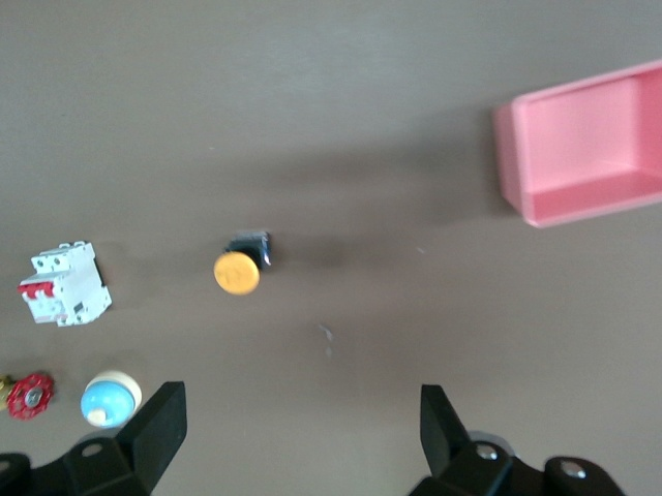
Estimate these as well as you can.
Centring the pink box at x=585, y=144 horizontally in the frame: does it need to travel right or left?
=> left
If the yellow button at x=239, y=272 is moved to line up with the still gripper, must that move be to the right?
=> yes
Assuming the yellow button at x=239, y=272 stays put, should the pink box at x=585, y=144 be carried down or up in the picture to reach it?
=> down
